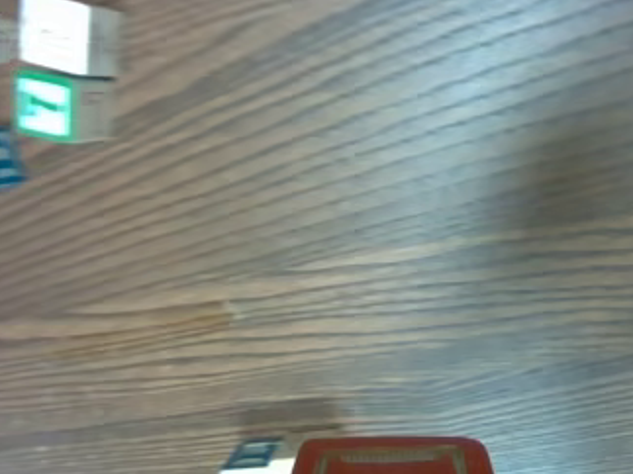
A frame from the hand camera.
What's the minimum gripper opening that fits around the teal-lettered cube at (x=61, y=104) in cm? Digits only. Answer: 2.9
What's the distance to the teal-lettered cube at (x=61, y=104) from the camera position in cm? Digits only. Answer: 29.3
